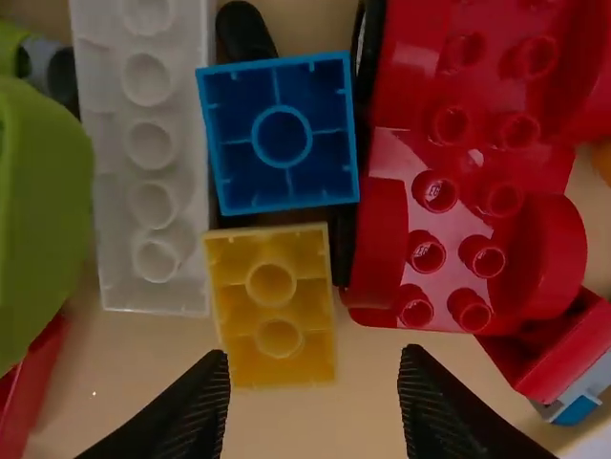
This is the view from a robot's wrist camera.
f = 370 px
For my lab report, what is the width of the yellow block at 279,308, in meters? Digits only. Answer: 0.032
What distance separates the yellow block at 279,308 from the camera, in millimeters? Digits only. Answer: 99
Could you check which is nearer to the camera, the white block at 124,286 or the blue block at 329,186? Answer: blue block
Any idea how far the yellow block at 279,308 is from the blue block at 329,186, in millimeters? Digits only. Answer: 35
